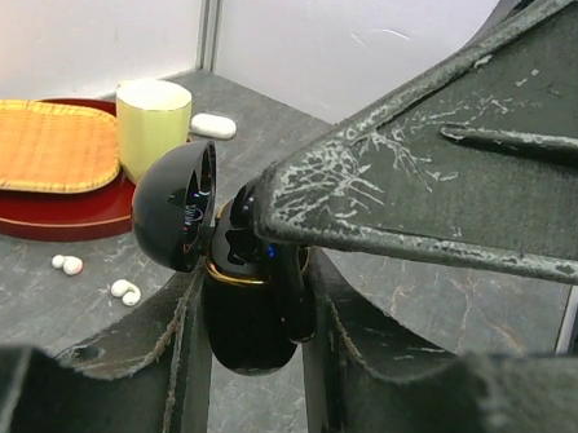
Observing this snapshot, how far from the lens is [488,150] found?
0.095m

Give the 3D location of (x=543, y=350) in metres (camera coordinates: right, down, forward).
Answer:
(0.252, 0.133, 0.516)

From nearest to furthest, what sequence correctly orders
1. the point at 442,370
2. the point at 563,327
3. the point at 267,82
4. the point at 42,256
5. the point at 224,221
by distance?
the point at 442,370
the point at 224,221
the point at 42,256
the point at 563,327
the point at 267,82

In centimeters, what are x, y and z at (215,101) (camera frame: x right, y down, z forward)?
(-12.7, -19.7, 85.7)

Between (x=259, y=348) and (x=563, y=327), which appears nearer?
(x=259, y=348)

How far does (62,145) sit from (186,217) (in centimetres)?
58.9

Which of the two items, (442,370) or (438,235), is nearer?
(442,370)

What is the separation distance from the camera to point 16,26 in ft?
2.151

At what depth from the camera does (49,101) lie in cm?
69.0

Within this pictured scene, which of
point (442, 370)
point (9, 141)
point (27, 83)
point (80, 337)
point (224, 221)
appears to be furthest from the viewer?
point (27, 83)

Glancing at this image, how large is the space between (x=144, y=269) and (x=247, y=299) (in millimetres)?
421

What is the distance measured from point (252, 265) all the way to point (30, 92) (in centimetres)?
73.4

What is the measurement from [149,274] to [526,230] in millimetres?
445

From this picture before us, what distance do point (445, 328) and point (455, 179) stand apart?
0.455 metres

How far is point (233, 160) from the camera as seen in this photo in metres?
0.705

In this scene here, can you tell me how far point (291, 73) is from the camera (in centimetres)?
91.2

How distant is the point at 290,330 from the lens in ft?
0.296

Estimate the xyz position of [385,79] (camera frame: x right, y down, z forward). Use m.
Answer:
(0.157, -0.223, 0.822)

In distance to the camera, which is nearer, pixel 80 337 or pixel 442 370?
pixel 442 370

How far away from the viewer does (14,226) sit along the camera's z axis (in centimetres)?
48.8

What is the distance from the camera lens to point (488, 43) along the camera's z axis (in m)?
0.094

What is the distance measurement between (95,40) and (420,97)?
2.609 feet

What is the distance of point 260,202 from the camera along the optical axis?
9.0cm
